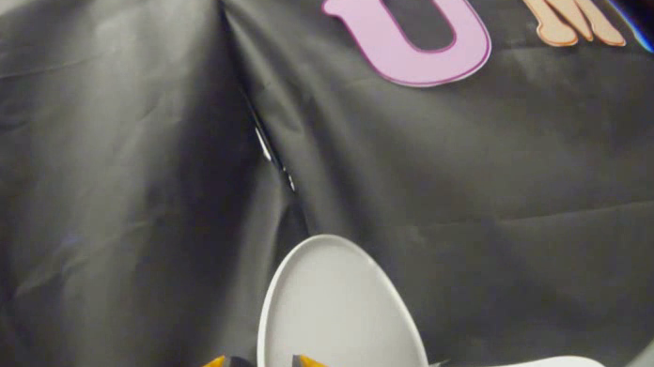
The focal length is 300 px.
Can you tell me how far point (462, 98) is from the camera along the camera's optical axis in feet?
1.713

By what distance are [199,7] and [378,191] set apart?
2.124ft

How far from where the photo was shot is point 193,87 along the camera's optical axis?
0.514m

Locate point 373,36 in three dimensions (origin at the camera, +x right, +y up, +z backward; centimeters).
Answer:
(11.3, 35.4, -55.7)

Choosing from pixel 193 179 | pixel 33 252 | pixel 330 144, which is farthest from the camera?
pixel 330 144

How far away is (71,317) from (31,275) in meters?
0.084

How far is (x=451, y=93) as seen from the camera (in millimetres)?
529

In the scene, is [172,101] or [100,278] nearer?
[100,278]

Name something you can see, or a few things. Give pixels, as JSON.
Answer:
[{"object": "lid", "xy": [345, 313]}]

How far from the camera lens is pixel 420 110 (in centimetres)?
55.9

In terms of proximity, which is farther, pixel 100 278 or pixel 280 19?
pixel 280 19

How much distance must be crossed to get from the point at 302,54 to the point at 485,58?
391 mm

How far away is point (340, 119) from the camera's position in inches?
24.33

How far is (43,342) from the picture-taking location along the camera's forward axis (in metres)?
0.193

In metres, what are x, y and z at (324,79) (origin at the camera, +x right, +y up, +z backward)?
(0.005, 0.256, -0.614)

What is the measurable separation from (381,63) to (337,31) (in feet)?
0.421

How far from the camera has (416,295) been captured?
24.49 inches

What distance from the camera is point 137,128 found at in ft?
1.344
